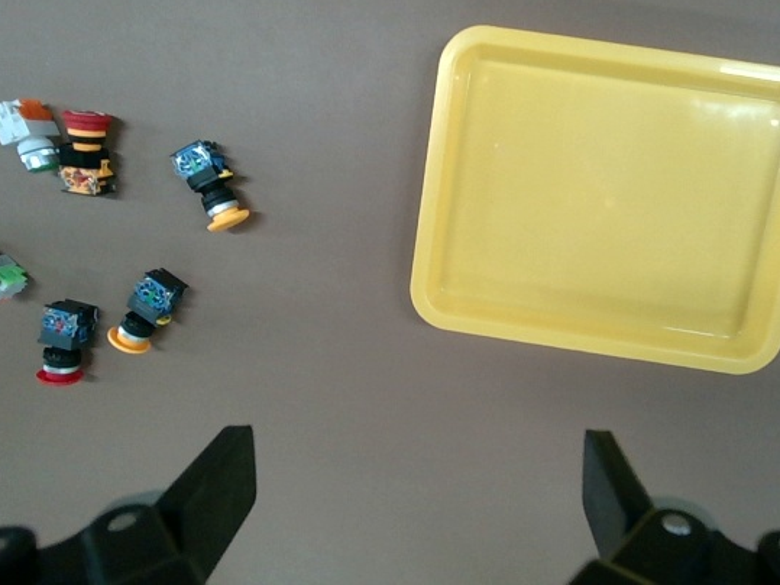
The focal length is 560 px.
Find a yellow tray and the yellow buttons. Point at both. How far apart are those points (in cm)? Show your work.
Yellow tray: pixel (620, 201), depth ≈ 49.9 cm
Yellow buttons: pixel (142, 310), depth ≈ 52.0 cm
Offset across the image ≈ 45.1 cm
Depth offset = 52.0 - 49.9 = 2.1 cm
Distance = √(offset across the image² + depth offset²) = √(45.1² + 2.1²) = 45.1 cm
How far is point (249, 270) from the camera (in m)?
0.541
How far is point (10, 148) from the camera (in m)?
0.537
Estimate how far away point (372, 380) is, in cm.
54.8
